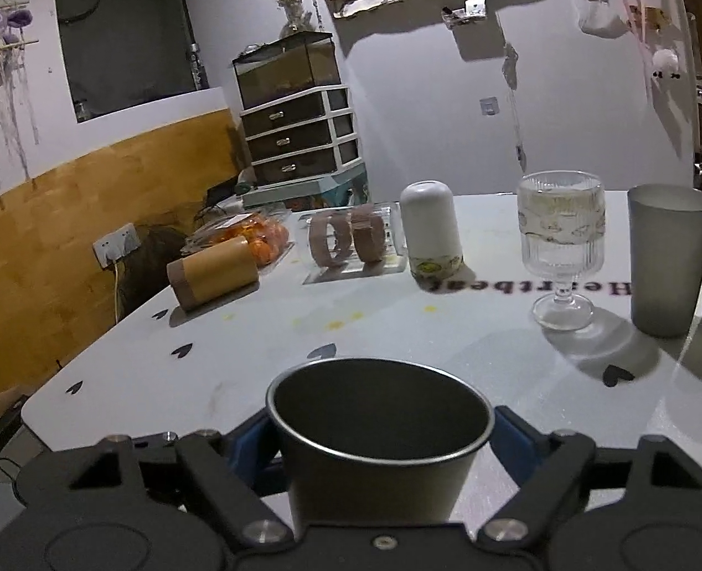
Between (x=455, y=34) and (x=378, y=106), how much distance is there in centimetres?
36.1

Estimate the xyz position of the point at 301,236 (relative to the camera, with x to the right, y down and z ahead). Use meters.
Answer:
(-0.090, -0.087, 0.739)

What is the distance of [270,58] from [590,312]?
1.262 m

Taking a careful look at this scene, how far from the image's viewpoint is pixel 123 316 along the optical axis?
3.616ft

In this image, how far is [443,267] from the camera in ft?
1.465

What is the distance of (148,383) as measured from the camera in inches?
15.99

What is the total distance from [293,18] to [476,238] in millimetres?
1114

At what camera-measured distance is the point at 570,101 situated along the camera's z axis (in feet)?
3.309

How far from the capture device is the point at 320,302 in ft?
1.557

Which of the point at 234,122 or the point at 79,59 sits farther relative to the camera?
the point at 234,122

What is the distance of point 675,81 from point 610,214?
794 mm

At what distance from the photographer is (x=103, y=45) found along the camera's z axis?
1089 mm

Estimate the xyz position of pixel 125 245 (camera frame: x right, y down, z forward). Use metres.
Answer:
(-0.716, -0.133, 1.167)

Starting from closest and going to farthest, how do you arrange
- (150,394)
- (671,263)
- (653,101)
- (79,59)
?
(671,263), (150,394), (653,101), (79,59)

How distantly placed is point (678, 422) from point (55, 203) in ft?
4.445

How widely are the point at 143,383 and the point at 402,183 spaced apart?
115.9cm

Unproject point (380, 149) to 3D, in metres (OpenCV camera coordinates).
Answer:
(0.096, -0.470, 1.377)

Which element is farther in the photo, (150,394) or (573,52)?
(573,52)

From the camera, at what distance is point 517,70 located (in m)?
1.041

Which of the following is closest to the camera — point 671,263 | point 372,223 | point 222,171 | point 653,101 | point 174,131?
point 671,263

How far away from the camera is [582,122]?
1.021 meters

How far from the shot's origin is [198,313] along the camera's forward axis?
0.543 meters

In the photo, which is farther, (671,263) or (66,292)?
(66,292)
